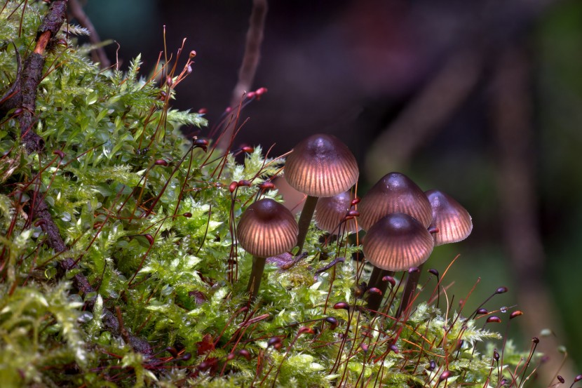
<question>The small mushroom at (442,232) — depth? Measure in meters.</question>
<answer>0.106 m.</answer>
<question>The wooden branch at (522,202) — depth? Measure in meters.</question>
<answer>0.176 m.</answer>
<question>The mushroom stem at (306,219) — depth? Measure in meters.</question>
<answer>0.108 m.</answer>
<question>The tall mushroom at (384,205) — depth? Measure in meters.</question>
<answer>0.103 m.</answer>
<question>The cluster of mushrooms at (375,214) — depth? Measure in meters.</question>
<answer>0.103 m.</answer>
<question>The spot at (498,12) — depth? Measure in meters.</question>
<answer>0.192 m.</answer>
